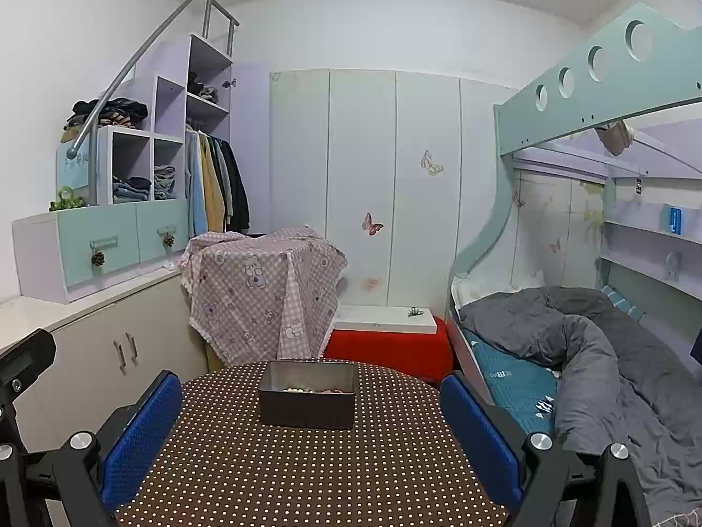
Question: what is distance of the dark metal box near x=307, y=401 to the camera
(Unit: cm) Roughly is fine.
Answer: Around 45cm.

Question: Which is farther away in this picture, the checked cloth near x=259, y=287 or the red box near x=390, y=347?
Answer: The red box is farther.

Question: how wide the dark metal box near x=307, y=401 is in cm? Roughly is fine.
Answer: It measures about 14cm.

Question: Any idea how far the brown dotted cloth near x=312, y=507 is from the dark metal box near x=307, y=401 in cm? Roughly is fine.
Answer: 16cm or so.

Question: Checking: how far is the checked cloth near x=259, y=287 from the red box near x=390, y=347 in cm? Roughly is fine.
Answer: 79cm

